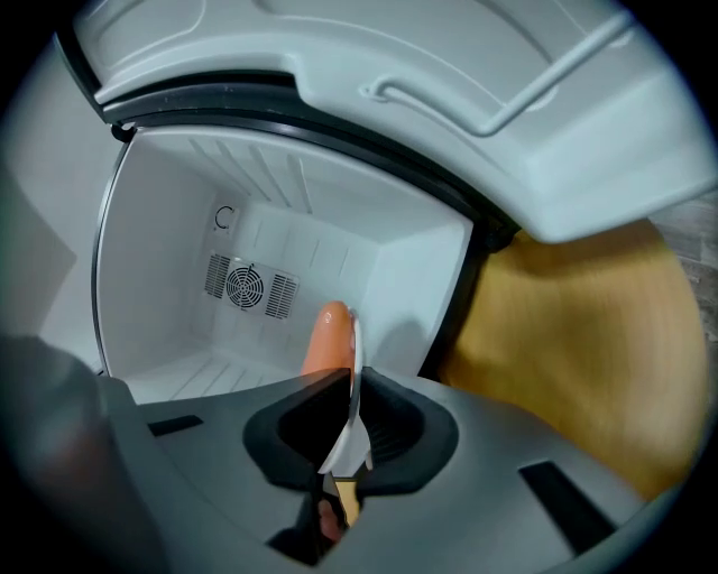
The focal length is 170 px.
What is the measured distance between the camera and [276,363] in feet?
1.092

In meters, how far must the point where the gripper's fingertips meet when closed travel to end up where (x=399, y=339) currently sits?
0.105

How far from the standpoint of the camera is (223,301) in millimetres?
299

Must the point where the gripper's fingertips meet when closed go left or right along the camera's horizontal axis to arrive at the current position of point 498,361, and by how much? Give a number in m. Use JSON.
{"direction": "right", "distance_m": 0.134}

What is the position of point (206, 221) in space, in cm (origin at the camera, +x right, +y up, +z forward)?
(-31.0, 12.9, 26.8)

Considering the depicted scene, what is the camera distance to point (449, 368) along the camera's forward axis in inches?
6.56

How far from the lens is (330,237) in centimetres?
32.3

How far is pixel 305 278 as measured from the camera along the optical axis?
0.326m

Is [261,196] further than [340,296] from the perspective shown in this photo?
No

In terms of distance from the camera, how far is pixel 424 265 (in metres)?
0.189

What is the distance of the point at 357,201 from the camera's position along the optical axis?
0.181 m

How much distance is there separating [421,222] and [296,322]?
292 mm

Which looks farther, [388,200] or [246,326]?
[246,326]

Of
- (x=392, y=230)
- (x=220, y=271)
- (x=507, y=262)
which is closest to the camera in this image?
(x=507, y=262)

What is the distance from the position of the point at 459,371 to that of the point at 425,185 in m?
0.186

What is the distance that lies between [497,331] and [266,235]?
0.378 m

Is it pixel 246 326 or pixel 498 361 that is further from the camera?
pixel 246 326

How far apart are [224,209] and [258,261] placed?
0.440ft

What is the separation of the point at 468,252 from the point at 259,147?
0.215 m

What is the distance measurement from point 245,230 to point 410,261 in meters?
0.309

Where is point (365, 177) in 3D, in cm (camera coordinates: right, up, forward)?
(0.6, 9.0, 12.9)

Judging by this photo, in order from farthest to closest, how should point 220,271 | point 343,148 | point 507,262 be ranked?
1. point 220,271
2. point 507,262
3. point 343,148

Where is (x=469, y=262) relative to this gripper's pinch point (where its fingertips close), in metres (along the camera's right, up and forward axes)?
(0.117, 0.074, 0.042)

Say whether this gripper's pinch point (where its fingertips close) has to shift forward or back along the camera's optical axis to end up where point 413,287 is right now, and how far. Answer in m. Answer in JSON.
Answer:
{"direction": "forward", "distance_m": 0.092}

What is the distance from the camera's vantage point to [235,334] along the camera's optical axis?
12.23 inches

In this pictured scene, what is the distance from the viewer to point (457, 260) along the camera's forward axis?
146mm

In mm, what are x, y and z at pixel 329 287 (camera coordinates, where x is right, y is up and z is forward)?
(-58, -7, 337)
